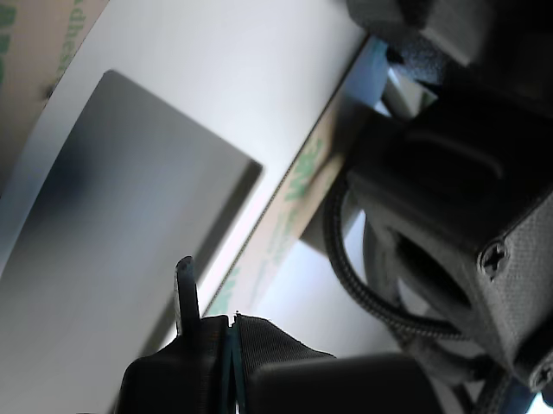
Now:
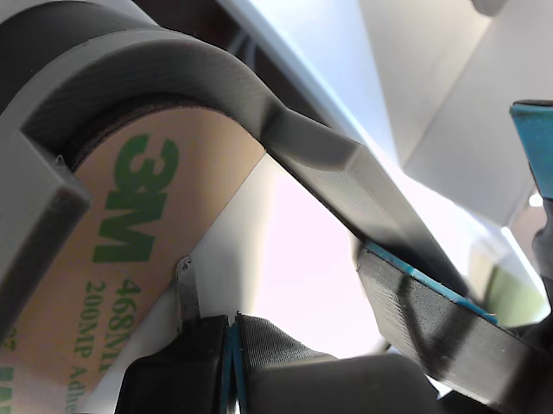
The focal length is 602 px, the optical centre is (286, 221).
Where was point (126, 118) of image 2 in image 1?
out of view
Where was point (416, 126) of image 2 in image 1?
out of view
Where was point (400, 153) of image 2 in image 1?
out of view
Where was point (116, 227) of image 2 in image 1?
out of view
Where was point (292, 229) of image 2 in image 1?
out of view
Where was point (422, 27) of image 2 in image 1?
out of view
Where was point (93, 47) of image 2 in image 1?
out of view
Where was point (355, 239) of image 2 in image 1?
out of view
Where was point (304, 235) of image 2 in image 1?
out of view
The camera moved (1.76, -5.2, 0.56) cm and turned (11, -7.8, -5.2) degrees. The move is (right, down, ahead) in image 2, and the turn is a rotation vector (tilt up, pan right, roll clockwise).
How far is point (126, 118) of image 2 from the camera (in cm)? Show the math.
Match in image 1: out of view, so can't triangulate
Estimated depth ≈ 8.9 cm
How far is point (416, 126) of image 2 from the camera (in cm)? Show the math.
Match in image 1: out of view, so can't triangulate
Estimated depth ≈ 31.6 cm
